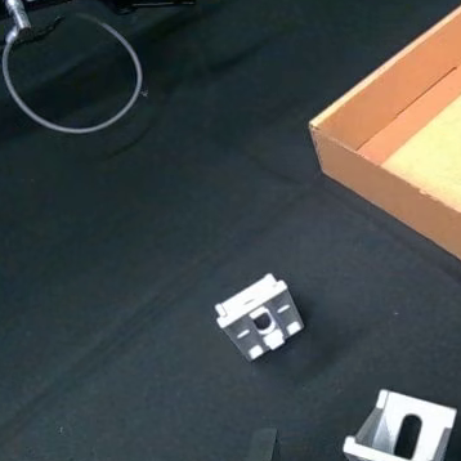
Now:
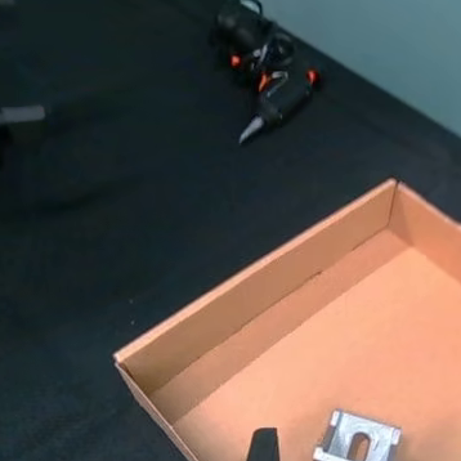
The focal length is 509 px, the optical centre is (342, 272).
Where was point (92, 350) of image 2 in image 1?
[283, 147]
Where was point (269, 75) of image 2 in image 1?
out of view
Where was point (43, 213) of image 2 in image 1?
[215, 70]
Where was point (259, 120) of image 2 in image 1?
out of view
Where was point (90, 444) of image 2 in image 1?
[299, 205]
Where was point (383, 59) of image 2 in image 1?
out of view
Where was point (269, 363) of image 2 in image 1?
[427, 135]
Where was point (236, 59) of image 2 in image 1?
out of view
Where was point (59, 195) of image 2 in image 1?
[224, 56]
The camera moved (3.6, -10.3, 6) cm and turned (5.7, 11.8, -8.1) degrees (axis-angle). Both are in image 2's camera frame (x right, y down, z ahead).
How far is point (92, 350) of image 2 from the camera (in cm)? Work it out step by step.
In image 1: (283, 147)
Lens distortion: small
Corrected for the turn = (283, 147) rotated by (-5.7, -11.8, 8.1) degrees = (191, 181)
Disparity in y = 181 - 350 = -169 px
Pixels from centre = 181 - 272 = -91 px
Depth = (focal length * move down - pixels from centre * move ahead) / disparity = (509 * (-10.3) - (-91) * 6) / (-169) = (-5242.7 - (-546)) / (-169) = -4696.7 / (-169) = 27.8 cm
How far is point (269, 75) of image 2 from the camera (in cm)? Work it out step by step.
In image 1: out of view, so can't triangulate
Estimated depth ≈ 43.4 cm
